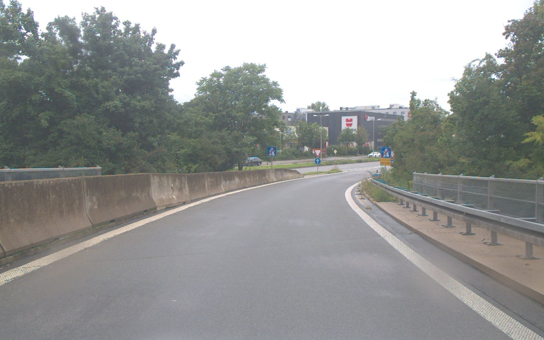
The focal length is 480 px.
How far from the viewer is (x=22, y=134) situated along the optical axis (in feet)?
60.9

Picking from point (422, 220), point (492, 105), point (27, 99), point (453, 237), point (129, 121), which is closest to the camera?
point (453, 237)

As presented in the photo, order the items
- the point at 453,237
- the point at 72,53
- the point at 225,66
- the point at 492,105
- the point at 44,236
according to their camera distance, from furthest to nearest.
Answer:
the point at 225,66, the point at 72,53, the point at 492,105, the point at 453,237, the point at 44,236

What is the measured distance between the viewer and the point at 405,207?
16.1 m

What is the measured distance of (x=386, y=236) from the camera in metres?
10.4

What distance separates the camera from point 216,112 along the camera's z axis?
3674 cm

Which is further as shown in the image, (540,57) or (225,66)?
(225,66)

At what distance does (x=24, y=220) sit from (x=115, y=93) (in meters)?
10.1

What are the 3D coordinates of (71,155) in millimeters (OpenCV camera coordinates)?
(-6422, -434, 15433)

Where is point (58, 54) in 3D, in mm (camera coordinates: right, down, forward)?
(-7053, -3630, 15842)

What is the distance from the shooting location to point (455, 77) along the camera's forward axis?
54.2 feet

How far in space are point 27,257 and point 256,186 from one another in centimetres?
2176

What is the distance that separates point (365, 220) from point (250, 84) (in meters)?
27.9

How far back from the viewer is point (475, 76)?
51.9 ft

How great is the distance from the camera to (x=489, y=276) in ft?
22.3

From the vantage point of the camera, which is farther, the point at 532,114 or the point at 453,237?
the point at 532,114

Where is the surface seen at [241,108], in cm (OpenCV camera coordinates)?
(-234, -460, 3723)

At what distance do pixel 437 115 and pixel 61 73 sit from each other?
24446mm

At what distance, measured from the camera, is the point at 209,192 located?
68.7ft

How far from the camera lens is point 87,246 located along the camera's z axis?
333 inches

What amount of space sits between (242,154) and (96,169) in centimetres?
2087

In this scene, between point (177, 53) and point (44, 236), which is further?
point (177, 53)

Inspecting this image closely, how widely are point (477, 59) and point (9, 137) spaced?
1711 cm
